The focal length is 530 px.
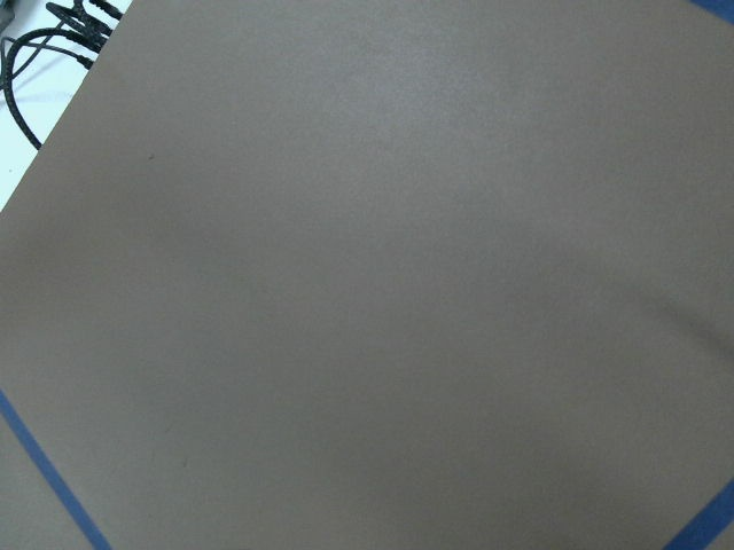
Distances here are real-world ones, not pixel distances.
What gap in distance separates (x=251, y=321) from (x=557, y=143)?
0.171 meters

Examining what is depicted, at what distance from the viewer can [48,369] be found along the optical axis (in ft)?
1.049

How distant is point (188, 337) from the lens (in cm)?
28.7

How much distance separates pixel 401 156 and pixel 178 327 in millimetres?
151

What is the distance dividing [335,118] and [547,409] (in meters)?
0.172

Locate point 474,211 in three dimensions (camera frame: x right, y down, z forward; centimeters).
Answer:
(4.8, -2.8, 24.3)

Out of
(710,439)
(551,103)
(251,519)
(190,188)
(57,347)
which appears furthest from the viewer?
(57,347)

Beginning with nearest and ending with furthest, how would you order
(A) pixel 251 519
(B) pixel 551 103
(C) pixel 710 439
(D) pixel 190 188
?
(C) pixel 710 439 < (B) pixel 551 103 < (A) pixel 251 519 < (D) pixel 190 188

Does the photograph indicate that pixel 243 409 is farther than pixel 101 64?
No

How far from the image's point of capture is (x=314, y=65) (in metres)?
0.279

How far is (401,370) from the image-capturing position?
0.803ft

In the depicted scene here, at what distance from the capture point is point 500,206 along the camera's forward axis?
239mm

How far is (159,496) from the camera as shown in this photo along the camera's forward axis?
0.284 meters

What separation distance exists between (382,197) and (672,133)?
12.7cm

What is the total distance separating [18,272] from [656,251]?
0.362 meters

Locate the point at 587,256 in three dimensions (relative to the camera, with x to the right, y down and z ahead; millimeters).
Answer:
(93, -7, 225)

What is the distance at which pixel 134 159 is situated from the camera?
0.315 meters

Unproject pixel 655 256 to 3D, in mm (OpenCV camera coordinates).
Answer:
(117, -7, 217)

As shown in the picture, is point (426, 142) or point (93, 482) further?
point (93, 482)

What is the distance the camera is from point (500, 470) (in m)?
0.226

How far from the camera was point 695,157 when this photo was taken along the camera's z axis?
215 mm

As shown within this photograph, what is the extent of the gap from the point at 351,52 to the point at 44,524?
319 mm

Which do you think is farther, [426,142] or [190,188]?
[190,188]
